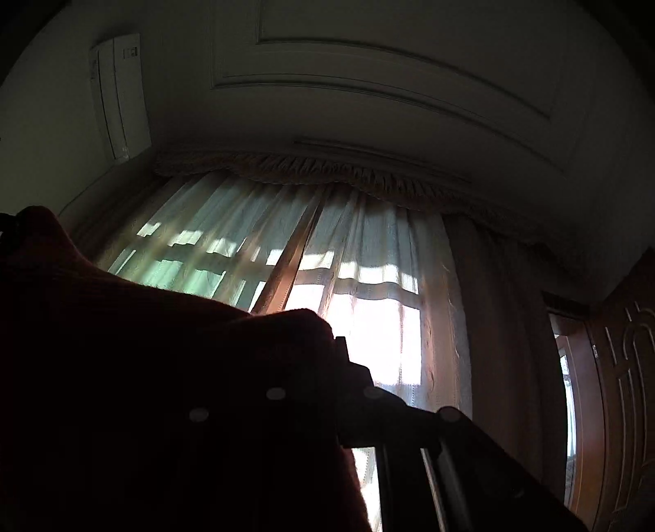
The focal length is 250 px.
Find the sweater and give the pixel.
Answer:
(143, 348)

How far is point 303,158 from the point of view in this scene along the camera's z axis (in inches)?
51.83

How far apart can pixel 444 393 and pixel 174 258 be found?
1111 mm

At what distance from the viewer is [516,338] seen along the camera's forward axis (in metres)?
0.701

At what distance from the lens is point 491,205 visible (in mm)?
1172

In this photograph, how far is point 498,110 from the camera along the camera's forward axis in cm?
88.6

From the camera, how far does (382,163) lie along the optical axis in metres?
1.286

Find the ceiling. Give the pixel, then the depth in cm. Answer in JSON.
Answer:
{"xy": [369, 82], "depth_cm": 101.8}

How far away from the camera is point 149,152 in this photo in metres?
1.236

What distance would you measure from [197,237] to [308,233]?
492mm

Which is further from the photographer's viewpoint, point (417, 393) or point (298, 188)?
point (298, 188)

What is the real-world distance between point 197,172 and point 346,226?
97.6cm

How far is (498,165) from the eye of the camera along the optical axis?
112.7 cm

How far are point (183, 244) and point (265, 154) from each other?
75.0cm

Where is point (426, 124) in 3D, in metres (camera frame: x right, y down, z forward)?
(0.580, -0.862, 1.113)

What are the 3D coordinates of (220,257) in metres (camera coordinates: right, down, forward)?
(-0.425, -0.094, 0.994)

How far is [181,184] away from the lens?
4.180ft

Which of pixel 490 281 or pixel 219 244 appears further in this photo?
pixel 219 244
